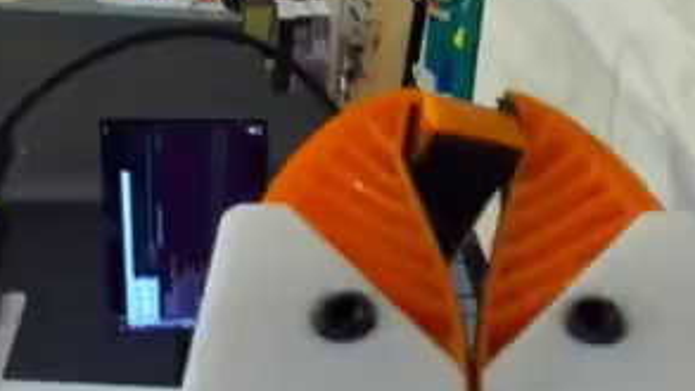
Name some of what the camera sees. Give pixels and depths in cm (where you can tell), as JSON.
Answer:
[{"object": "black cable", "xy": [43, 86]}, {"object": "small glowing monitor screen", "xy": [186, 223], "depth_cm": 227.5}]

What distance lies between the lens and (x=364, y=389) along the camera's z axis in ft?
0.441

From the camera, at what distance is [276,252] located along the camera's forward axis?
162mm

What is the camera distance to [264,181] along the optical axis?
2218mm

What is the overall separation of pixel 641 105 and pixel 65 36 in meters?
3.374

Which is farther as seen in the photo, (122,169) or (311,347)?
(122,169)

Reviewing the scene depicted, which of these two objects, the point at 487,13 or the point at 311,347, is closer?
the point at 311,347

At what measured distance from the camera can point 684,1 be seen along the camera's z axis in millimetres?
373

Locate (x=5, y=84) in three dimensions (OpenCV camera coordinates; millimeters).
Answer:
(-1328, -447, 3551)

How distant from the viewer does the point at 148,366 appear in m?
3.213

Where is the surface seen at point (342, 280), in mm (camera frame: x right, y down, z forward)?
(0, 15, 156)

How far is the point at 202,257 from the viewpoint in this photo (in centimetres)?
233.7

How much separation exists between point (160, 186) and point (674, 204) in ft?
6.294

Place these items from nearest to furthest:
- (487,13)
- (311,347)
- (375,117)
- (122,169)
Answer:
(311,347) < (375,117) < (487,13) < (122,169)

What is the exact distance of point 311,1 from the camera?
2883 mm

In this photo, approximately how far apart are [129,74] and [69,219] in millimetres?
660

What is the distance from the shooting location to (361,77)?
189.8 centimetres

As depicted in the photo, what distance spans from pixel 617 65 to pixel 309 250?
0.324m
